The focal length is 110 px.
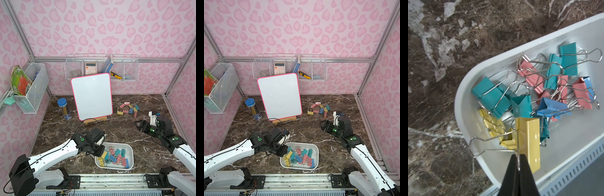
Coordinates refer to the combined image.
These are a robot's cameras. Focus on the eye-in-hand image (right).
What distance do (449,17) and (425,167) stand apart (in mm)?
203

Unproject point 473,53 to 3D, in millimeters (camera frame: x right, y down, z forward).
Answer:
(-45, -60, 164)

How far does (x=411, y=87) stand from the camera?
6.24 inches

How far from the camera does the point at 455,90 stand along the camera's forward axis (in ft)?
0.553

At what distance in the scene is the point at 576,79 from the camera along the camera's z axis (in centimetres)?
20.1

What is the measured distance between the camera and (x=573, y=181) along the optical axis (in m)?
0.249

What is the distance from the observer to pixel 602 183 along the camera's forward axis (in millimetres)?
271

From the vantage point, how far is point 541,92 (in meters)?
0.176

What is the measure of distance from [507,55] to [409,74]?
13.2cm

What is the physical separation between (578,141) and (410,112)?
253 mm

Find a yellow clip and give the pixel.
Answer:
(529,139)

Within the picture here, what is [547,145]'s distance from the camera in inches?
7.36

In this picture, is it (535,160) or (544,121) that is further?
(544,121)

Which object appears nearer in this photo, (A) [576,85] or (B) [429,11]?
(B) [429,11]

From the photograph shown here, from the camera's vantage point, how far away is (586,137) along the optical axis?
0.170 m

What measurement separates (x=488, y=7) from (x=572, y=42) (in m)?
0.142

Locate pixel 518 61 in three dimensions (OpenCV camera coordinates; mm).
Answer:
(18, -49, 154)

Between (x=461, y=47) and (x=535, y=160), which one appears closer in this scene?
(x=535, y=160)
